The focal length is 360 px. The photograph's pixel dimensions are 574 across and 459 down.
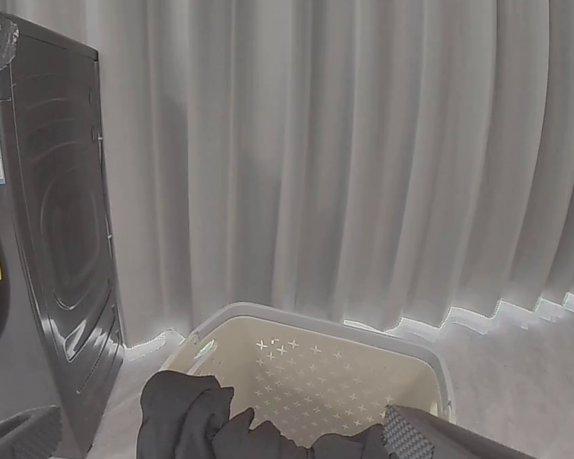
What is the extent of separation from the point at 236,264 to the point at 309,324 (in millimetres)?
468

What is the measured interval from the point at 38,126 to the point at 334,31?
718 millimetres

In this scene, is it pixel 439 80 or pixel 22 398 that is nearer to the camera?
pixel 22 398

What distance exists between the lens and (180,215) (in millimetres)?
886

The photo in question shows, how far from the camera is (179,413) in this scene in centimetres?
36.8

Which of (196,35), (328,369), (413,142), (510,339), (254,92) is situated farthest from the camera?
(510,339)

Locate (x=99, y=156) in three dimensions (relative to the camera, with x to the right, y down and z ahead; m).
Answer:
(-0.432, -0.174, 0.742)

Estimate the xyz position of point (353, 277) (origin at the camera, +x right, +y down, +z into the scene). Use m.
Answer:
(0.199, 0.142, 1.052)

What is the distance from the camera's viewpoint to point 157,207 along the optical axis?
3.011ft

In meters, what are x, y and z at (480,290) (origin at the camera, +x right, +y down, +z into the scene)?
(0.693, 0.212, 1.207)

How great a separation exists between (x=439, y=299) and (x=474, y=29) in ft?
2.698

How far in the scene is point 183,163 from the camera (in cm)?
82.3

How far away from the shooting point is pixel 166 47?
767mm

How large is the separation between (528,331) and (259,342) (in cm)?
111.8

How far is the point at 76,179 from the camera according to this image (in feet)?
2.016

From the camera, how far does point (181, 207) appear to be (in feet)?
2.852

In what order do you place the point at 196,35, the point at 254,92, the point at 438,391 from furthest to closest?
the point at 254,92 > the point at 196,35 > the point at 438,391

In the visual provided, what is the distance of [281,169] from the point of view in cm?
88.1

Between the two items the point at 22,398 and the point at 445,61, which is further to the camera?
the point at 445,61

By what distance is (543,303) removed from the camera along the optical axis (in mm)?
1301

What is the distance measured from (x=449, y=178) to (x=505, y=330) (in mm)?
630

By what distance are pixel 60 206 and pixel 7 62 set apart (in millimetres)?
270

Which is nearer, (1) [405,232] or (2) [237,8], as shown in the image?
(2) [237,8]
